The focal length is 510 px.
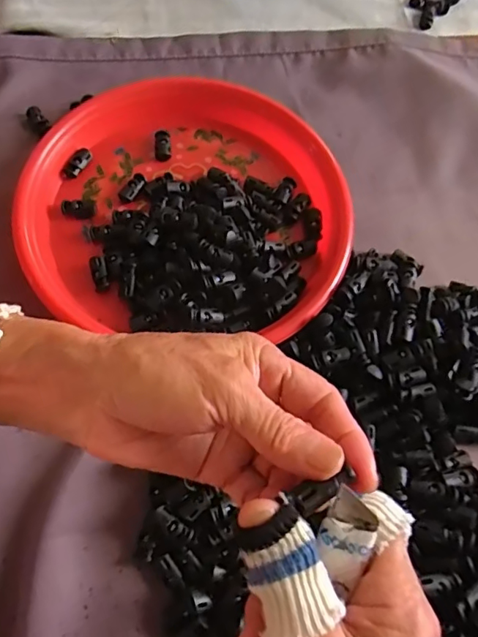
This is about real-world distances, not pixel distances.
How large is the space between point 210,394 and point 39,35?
439 mm

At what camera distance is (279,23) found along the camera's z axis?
51.1cm

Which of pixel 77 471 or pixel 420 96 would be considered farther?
pixel 420 96

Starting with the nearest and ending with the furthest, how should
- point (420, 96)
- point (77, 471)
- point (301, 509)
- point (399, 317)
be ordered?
point (301, 509) < point (77, 471) < point (399, 317) < point (420, 96)

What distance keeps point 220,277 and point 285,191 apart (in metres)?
0.105

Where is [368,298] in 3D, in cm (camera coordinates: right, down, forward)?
(9.6, -1.5, 38.3)

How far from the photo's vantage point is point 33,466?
34.1 centimetres

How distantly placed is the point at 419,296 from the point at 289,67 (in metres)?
0.270

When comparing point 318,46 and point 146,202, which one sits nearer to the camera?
point 146,202

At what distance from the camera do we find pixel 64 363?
217mm

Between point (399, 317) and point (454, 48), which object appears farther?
point (454, 48)

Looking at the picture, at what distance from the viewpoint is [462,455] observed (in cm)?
35.2

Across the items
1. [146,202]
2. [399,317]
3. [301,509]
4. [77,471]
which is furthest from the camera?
[146,202]

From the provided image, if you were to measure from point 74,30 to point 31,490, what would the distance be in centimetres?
42.5

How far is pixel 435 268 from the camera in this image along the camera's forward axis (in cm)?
42.9

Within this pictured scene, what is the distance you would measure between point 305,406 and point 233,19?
447 millimetres

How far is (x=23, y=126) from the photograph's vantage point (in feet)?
1.448

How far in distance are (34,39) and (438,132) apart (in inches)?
15.33

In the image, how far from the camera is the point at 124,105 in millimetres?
432

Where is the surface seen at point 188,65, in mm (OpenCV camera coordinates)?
(-50, -249, 486)

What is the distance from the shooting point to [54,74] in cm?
45.9

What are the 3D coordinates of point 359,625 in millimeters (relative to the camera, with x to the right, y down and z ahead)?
(42, 107, 188)

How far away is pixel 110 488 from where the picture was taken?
33.8 cm
